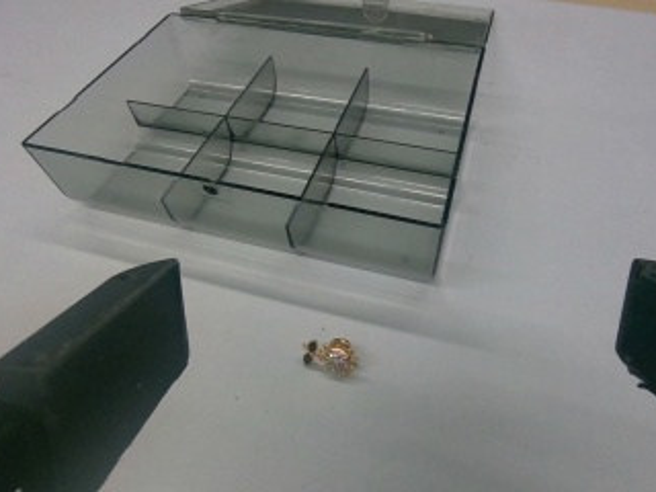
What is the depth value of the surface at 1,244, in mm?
224 millimetres from the camera.
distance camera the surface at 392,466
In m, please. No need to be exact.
0.15 metres, roughly.
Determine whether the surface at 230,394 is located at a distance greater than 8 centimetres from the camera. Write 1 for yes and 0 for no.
1
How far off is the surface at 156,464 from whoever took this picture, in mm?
I'd say 155 millimetres.
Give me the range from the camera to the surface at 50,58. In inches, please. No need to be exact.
I'd estimate 13 inches.
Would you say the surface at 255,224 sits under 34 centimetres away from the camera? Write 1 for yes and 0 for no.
1
